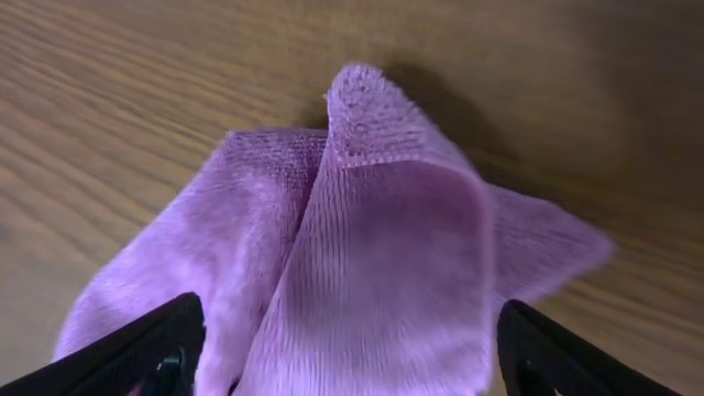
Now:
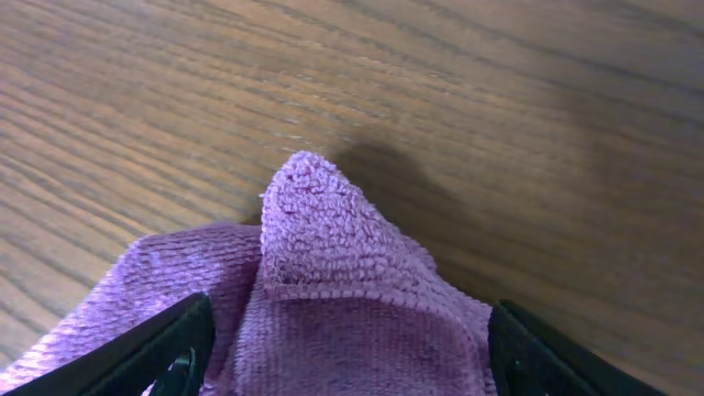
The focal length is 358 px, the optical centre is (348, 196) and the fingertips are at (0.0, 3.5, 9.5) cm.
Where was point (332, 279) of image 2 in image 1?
[386, 150]
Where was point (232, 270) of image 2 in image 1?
[300, 155]
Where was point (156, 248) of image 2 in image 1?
[246, 135]
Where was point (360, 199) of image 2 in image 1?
[402, 96]
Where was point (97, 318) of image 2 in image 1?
[208, 184]
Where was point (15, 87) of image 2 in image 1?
[95, 30]
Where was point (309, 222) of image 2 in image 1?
[366, 111]
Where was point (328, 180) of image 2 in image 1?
[377, 83]
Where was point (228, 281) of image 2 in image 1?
[297, 163]
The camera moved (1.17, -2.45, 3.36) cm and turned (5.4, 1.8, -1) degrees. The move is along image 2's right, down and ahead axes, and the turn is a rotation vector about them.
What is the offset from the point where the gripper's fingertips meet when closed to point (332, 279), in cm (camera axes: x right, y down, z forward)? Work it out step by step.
Same point in image 1: (386, 150)
Lens distortion: small
With the camera's turn undone = (386, 150) rotated by (-5.4, -1.8, 1) degrees = (375, 185)
Parallax in y = 185 − 279 = -94 px
Pixels from centre = 185 − 196 = -11 px
Depth = (focal length × move down − pixels from centre × move ahead) ÷ parallax = (358 × (-2.45) − (-11) × 3.36) ÷ (-94) = (-877.1 − (-36.96)) ÷ (-94) = -840.14 ÷ (-94) = 8.9 cm
Right of the camera = (x − centre x) × depth ÷ focal length = (332 − 348) × 8.9 ÷ 358 = -0.4 cm
Down from the camera = (y − centre y) × depth ÷ focal length = (279 − 196) × 8.9 ÷ 358 = 2.1 cm
From the fingertips = (right, down, depth) − fingertips = (-0.4, 2.1, 8.9) − (0.0, 3.5, 9.5) = (-0.4, -1.4, -0.6) cm
Between the fingers? maybe
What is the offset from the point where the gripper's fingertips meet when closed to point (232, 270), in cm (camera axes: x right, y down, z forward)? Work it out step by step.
Same point in image 1: (300, 155)
Lens distortion: small
With the camera's turn undone = (300, 155) rotated by (-5.4, -1.8, 1) degrees = (289, 188)
Parallax in y = 188 − 270 = -82 px
Pixels from centre = 188 − 196 = -8 px
Depth = (focal length × move down − pixels from centre × move ahead) ÷ parallax = (358 × (-2.45) − (-8) × 3.36) ÷ (-82) = (-877.1 − (-26.88)) ÷ (-82) = -850.22 ÷ (-82) = 10.4 cm
Right of the camera = (x − centre x) × depth ÷ focal length = (232 − 348) × 10.4 ÷ 358 = -3.4 cm
Down from the camera = (y − centre y) × depth ÷ focal length = (270 − 196) × 10.4 ÷ 358 = 2.1 cm
From the fingertips = (right, down, depth) − fingertips = (-3.4, 2.1, 10.4) − (0.0, 3.5, 9.5) = (-3.4, -1.4, 0.9) cm
Between the fingers? maybe
